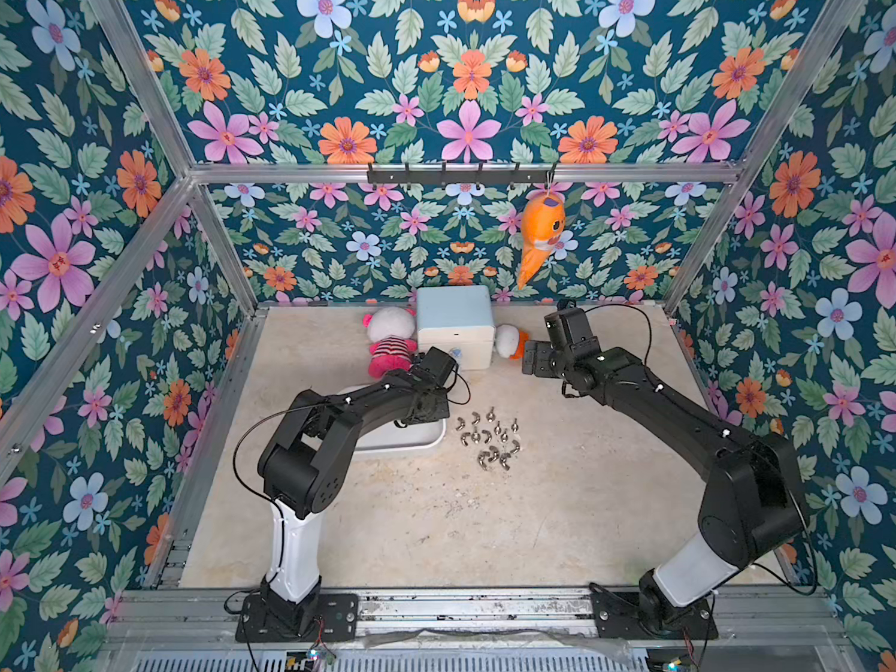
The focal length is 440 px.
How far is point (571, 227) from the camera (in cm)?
108.6
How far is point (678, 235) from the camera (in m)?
1.093
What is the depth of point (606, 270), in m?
1.187
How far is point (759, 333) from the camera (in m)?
0.932
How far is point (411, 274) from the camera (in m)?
1.191
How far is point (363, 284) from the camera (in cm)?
121.3
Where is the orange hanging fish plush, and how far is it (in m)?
(544, 211), 0.935 m
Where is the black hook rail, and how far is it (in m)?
(516, 177), 0.934 m
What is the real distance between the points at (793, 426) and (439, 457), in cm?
69.9
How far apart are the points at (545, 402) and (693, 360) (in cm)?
45.4
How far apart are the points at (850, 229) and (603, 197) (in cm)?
44.4
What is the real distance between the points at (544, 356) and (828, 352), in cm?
49.4
